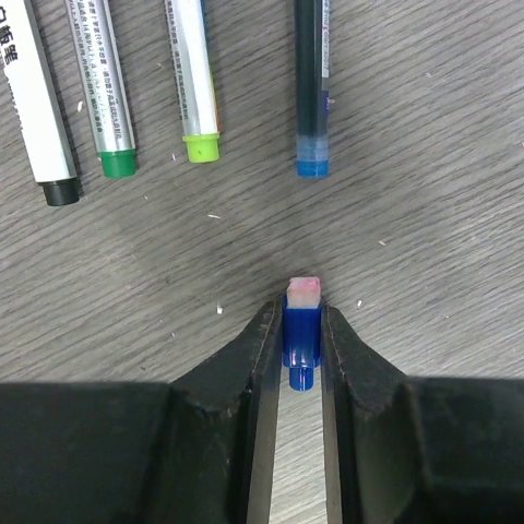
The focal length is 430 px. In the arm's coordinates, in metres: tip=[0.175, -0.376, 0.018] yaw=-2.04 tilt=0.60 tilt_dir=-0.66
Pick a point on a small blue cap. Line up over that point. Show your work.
Small blue cap: pixel (300, 376)
Spot straight below the gripper: (298, 312)
Gap right in the image ≈ 0.000 m
Gap up in the image ≈ -0.020 m
Image right, in the arm's axes = (cos(yaw), sin(yaw)) = (cos(-2.04), sin(-2.04)) = (-0.452, -0.892)
Image up, in the arm's axes = (-sin(yaw), cos(yaw)) = (0.892, -0.452)
Move = gap right × image right + gap up × image up = 0.000 × (-0.452, -0.892) + (-0.020) × (0.892, -0.452) = (-0.018, 0.009) m
Goal = tip + move = (0.175, -0.376) + (-0.018, 0.009) = (0.157, -0.367) m
Distance to move = √((-0.018)² + 0.009²) = 0.02012 m
Lined up before moving (within 0.02 m)? 0.02012 ≥ 0.02, so no
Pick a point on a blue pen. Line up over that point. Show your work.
Blue pen: pixel (310, 48)
Spot straight below the gripper: (298, 312)
Gap right in the image ≈ 0.002 m
Gap up in the image ≈ 0.083 m
Image right, in the arm's axes = (cos(yaw), sin(yaw)) = (cos(-2.04), sin(-2.04)) = (-0.452, -0.892)
Image up, in the arm's axes = (-sin(yaw), cos(yaw)) = (0.892, -0.452)
Move = gap right × image right + gap up × image up = 0.002 × (-0.452, -0.892) + 0.083 × (0.892, -0.452) = (0.073, -0.039) m
Goal = tip + move = (0.175, -0.376) + (0.073, -0.039) = (0.248, -0.415) m
Distance to move = √(0.073² + (-0.039)²) = 0.083 m
Lined up before moving (within 0.02 m)? 0.083 ≥ 0.02, so no
